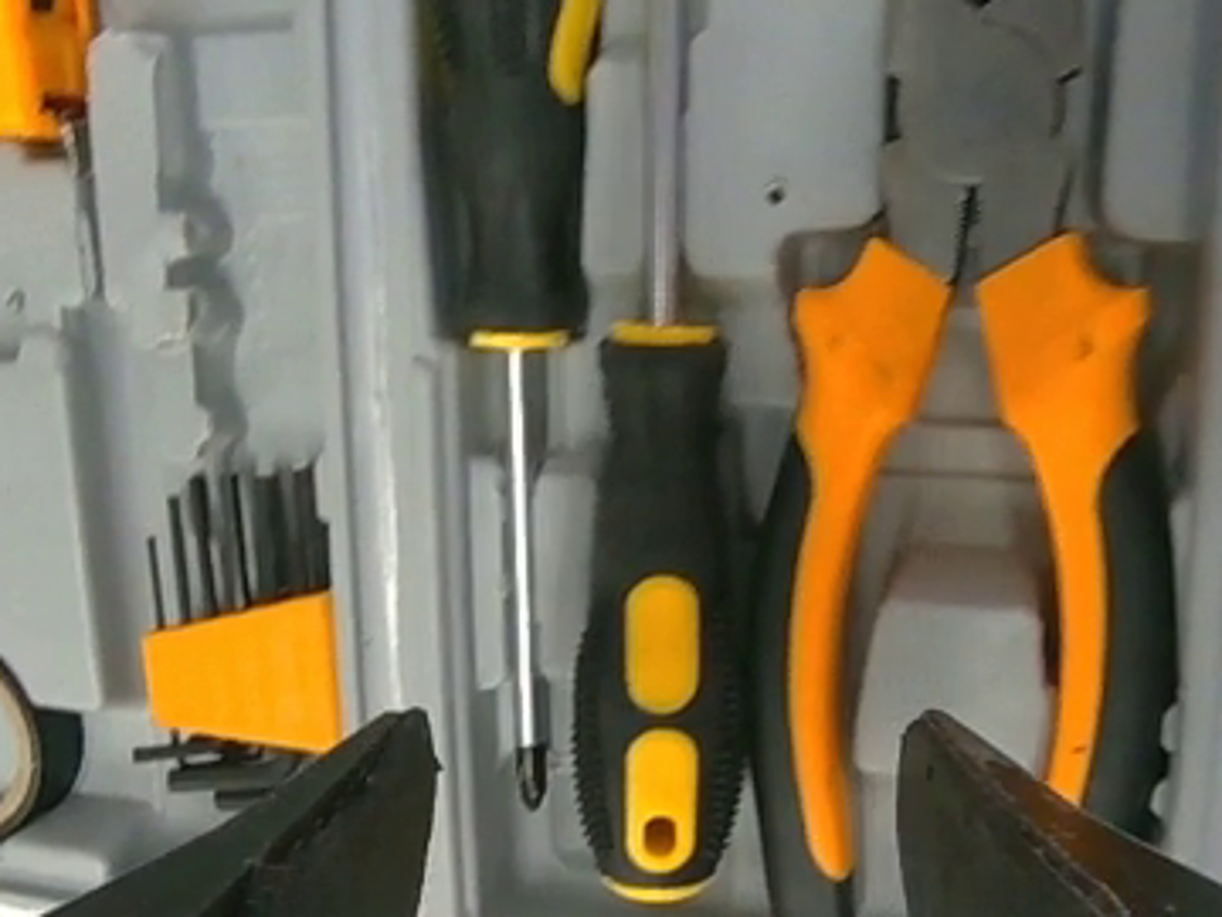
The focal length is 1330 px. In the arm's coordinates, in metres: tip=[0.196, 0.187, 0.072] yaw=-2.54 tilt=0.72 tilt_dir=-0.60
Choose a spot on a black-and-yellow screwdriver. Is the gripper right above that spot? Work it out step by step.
Black-and-yellow screwdriver: pixel (660, 684)
Going straight down, the gripper lands at: (755, 652)
Error right in the picture ≈ -0.012 m
Error up in the picture ≈ -0.004 m
Picture right, in the arm's axes = (cos(yaw), sin(yaw)) = (cos(-2.54), sin(-2.54)) = (-0.824, -0.566)
Picture up, in the arm's axes = (-sin(yaw), cos(yaw)) = (0.566, -0.824)
Move = error right × picture right + error up × picture up = -0.012 × (-0.824, -0.566) + (-0.004) × (0.566, -0.824) = (0.008, 0.010) m
New position = tip + move = (0.196, 0.187) + (0.008, 0.010) = (0.204, 0.197) m
Length of the move = √(0.008² + 0.010²) = 0.013 m
Lined up (within 0.02 m)? 0.013 < 0.02, so yes
